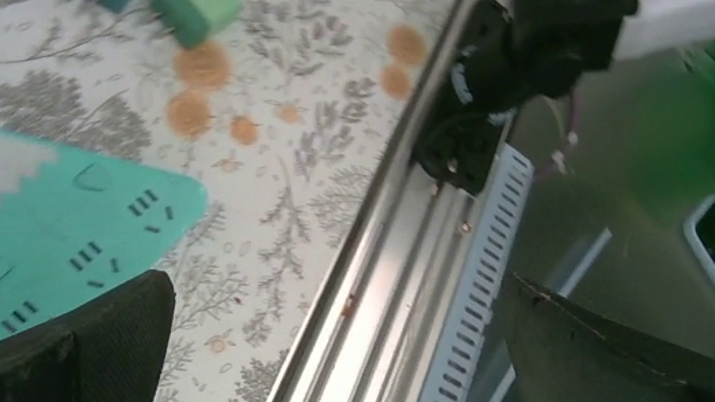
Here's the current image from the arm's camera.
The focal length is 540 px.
Do we move right or left to line up with the triangle at (48, 230)?
A. left
B. right
Answer: A.
How far forward of the tool tip is the triangle at (48, 230), along the tool axis?
A. 38 centimetres
B. 9 centimetres
C. 14 centimetres
D. 23 centimetres
Answer: B.
what's the side-to-side gap from the fingers to the rail at (362, 285)
A. 2 centimetres to the right
B. 2 centimetres to the left
Answer: A.
would 18 centimetres of forward travel leave the gripper short of the rail at (362, 285)
A. No
B. Yes
Answer: A.
